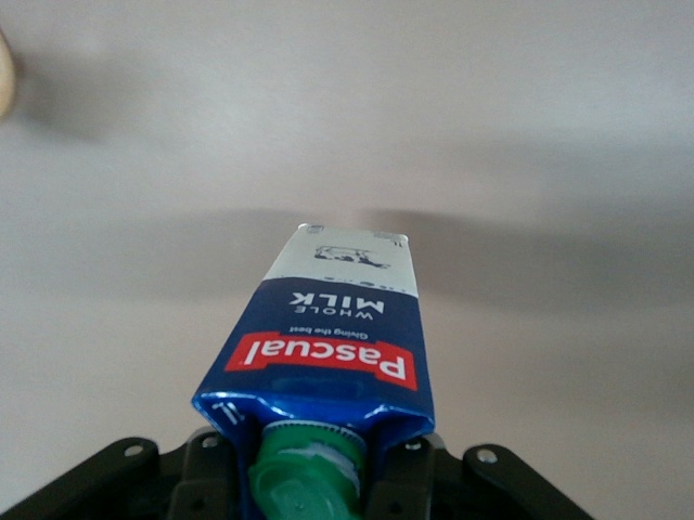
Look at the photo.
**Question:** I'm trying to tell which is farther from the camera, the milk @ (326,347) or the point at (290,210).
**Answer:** the point at (290,210)

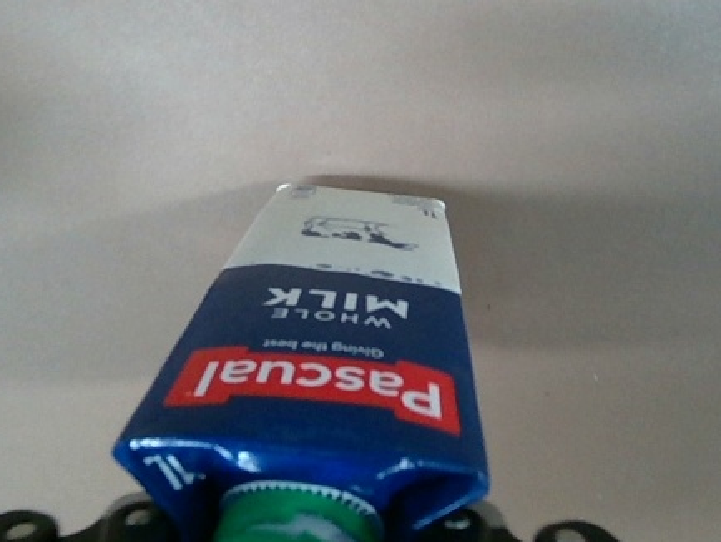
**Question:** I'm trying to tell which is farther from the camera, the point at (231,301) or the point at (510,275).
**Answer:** the point at (510,275)

